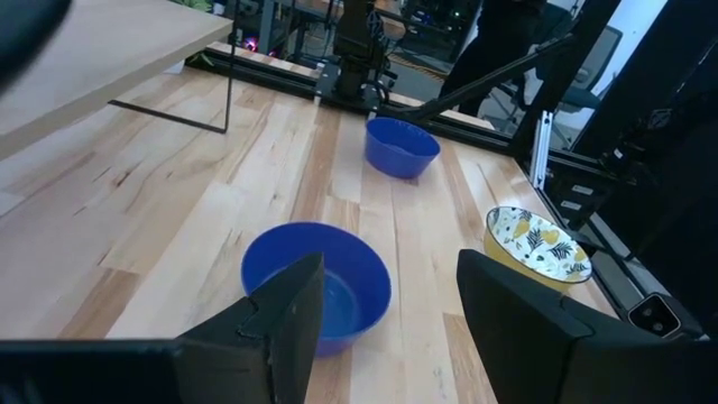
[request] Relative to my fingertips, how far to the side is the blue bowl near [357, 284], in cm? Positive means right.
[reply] -1.5
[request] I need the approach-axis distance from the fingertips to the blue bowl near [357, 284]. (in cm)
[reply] 19.2
